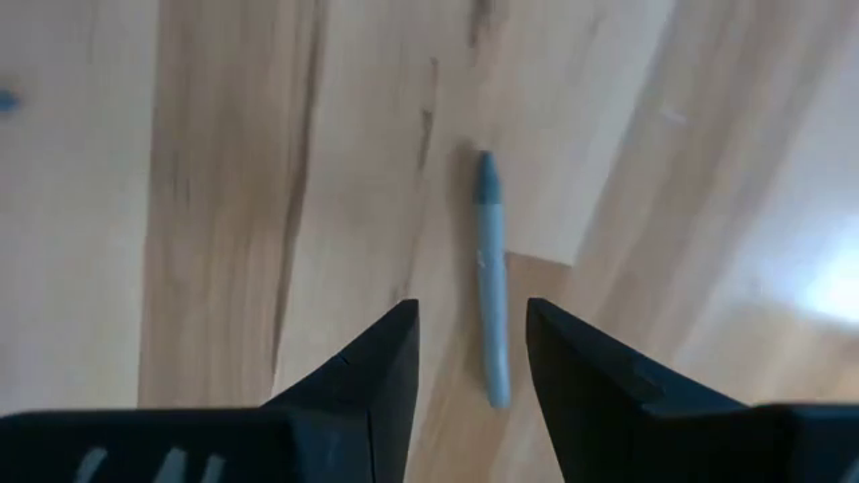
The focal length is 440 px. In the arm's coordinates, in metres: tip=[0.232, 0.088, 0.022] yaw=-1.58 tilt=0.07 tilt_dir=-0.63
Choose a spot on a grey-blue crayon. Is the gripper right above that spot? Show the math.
Grey-blue crayon: at (487, 192)
Spot straight below the gripper: (466, 269)
Error right in the picture ≈ 0.006 m
Error up in the picture ≈ 0.025 m
Picture right, in the arm's axes = (cos(yaw), sin(yaw)) = (cos(-1.58), sin(-1.58)) = (-0.009, -1.000)
Picture up, in the arm's axes = (-sin(yaw), cos(yaw)) = (1.000, -0.009)
Move = error right × picture right + error up × picture up = 0.006 × (-0.009, -1.000) + 0.025 × (1.000, -0.009) = (0.025, -0.006) m
New position = tip + move = (0.232, 0.088) + (0.025, -0.006) = (0.257, 0.082) m
Distance to move = √(0.025² + (-0.006)²) = 0.026 m
Lined up (within 0.02 m)? 0.026 ≥ 0.02, so no
